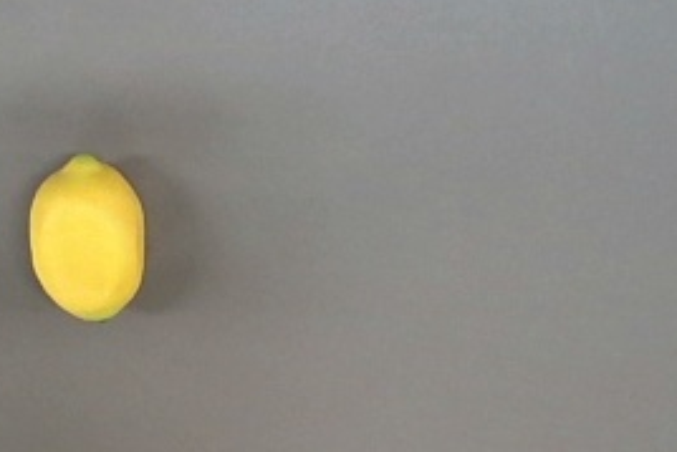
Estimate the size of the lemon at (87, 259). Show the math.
Real span ≈ 8.8 cm
Edge pixels: (87, 155), (87, 319)
Span in the image = 319 - 155 = 164 px
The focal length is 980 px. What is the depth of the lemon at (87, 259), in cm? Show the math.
Distance = focal length × real span / span in the image = 980 × 8.8 / 164 = 52.6 cm
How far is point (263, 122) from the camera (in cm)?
55.1
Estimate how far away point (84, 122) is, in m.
0.55
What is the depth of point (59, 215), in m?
0.51
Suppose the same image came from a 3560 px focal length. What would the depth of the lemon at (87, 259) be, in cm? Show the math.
Distance = focal length × real span / span in the image = 3560 × 8.8 / 164 = 191.0 cm
